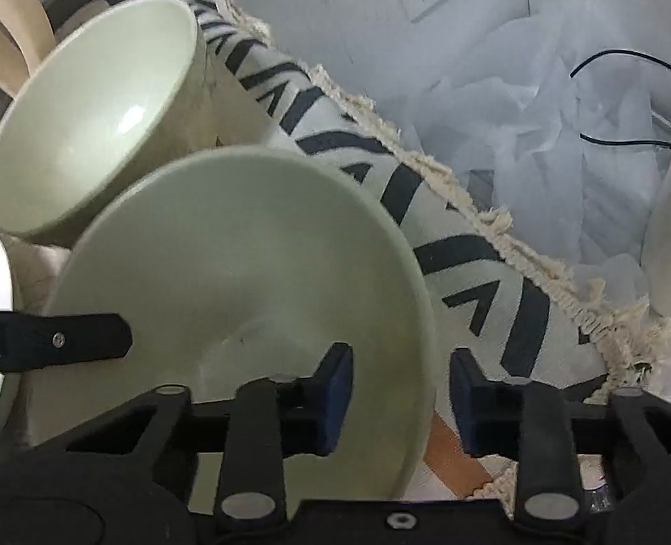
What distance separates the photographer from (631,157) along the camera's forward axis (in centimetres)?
66.5

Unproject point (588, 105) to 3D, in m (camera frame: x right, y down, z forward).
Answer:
(0.397, -0.263, 0.715)

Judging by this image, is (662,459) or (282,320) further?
(282,320)

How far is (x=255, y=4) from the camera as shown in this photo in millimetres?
550

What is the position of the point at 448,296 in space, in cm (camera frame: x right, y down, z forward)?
(4.2, 0.9, 19.2)

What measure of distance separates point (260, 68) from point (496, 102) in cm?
54.5

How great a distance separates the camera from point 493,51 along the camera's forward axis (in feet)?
2.483

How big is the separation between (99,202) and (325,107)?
0.403 feet

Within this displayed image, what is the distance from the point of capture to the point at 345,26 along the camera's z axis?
0.639 metres

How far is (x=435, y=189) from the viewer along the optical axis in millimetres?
221

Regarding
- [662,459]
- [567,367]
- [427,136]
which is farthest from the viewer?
[427,136]

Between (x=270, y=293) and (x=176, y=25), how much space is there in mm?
159

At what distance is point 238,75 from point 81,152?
107 mm

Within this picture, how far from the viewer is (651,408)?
75 millimetres

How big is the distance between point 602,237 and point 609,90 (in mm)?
259

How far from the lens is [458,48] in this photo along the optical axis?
773mm

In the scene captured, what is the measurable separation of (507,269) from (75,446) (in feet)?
0.538

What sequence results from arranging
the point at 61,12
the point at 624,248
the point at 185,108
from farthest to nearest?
the point at 624,248
the point at 61,12
the point at 185,108

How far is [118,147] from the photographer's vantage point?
0.941 ft

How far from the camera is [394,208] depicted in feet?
0.712

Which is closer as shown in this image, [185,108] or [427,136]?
[185,108]

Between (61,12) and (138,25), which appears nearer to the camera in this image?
(138,25)

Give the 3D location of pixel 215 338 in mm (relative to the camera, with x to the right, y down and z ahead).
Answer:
(-49, 27, 205)
